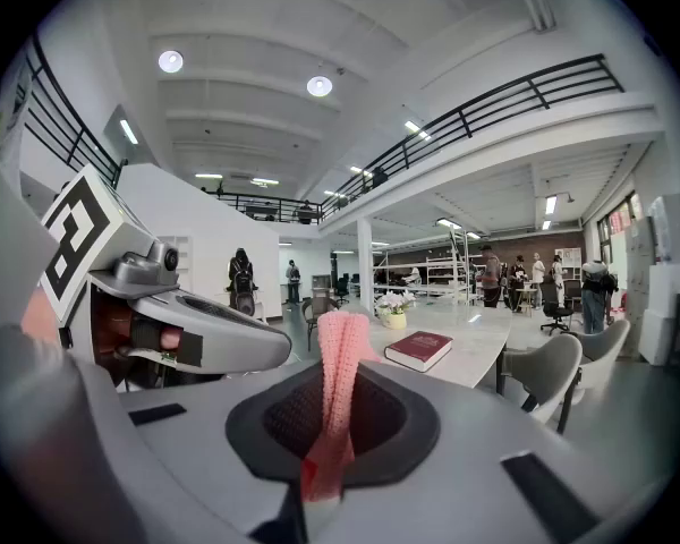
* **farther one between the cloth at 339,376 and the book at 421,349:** The book
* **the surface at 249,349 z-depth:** 0.10 meters
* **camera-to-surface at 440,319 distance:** 0.96 meters
